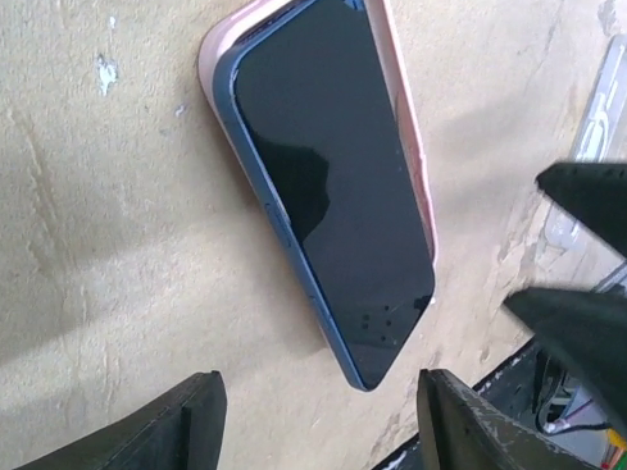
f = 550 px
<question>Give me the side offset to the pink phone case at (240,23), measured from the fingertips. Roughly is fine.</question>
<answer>Left: 24 mm.</answer>
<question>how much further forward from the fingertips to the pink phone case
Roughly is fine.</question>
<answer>About 79 mm.</answer>
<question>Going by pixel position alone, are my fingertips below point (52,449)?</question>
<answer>No.</answer>
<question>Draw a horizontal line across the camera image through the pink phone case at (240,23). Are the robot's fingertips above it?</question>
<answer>No.</answer>
